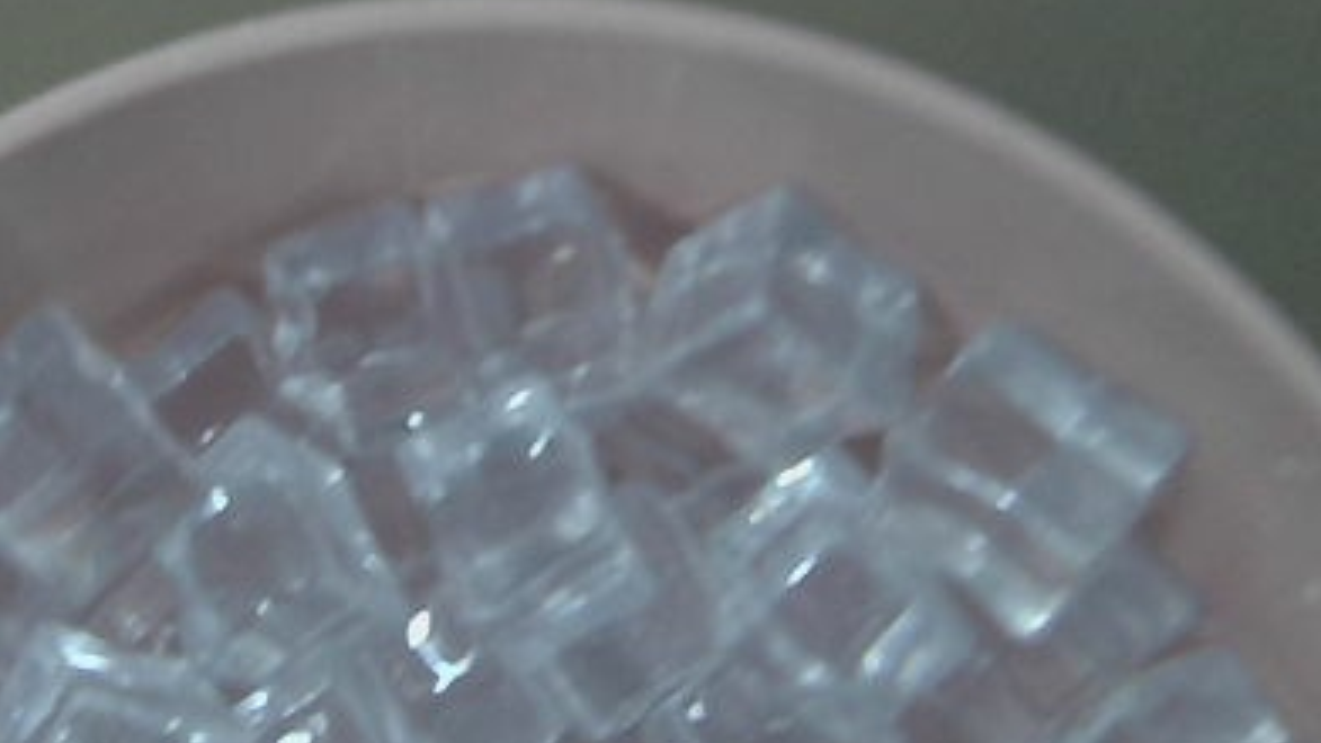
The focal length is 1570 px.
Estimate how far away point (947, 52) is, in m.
0.256
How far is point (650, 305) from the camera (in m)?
0.186
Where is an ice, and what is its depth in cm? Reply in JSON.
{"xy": [1025, 464], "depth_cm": 17.4}
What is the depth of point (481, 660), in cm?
18.4
